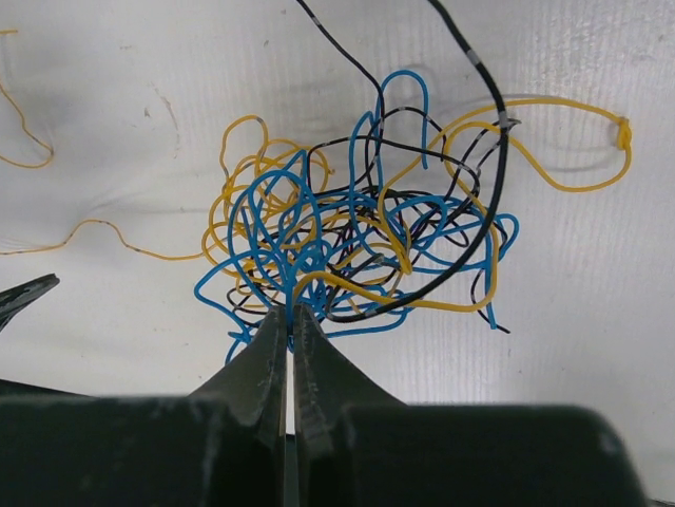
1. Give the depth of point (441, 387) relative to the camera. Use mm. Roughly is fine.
~282 mm.
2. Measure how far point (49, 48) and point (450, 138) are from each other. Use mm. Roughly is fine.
~244 mm.
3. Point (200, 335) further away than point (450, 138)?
Yes.
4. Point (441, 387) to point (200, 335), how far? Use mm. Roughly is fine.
~168 mm.
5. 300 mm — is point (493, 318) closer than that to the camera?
Yes.
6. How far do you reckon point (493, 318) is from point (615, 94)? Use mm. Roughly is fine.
~119 mm.
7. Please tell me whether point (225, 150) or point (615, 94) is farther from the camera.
Point (225, 150).
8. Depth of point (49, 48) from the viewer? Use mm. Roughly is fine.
~262 mm.
